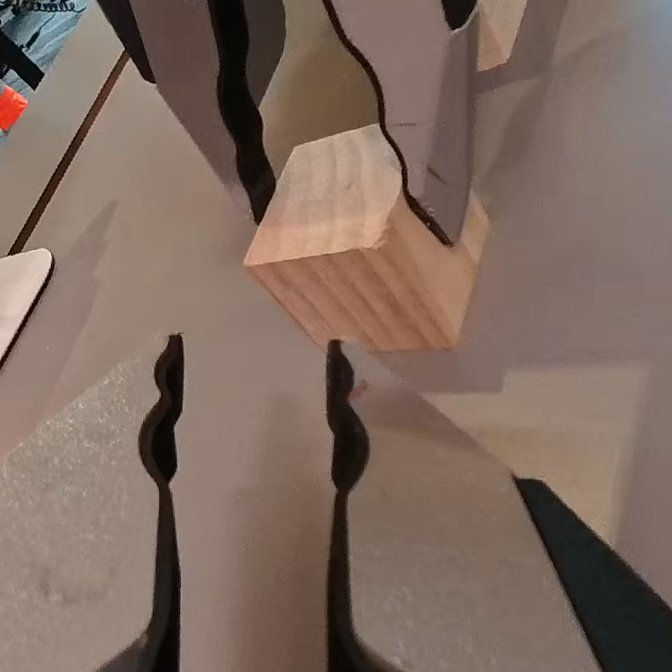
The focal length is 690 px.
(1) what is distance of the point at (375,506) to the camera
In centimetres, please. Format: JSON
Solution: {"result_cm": 8.9}
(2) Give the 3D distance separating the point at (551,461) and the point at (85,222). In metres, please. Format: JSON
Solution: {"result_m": 0.349}
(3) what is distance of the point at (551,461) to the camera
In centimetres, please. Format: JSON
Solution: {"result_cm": 18.2}
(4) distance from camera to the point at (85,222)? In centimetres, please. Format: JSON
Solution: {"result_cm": 43.3}
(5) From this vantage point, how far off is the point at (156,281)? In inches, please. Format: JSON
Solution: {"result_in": 13.5}
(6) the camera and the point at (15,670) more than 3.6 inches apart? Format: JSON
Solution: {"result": false}
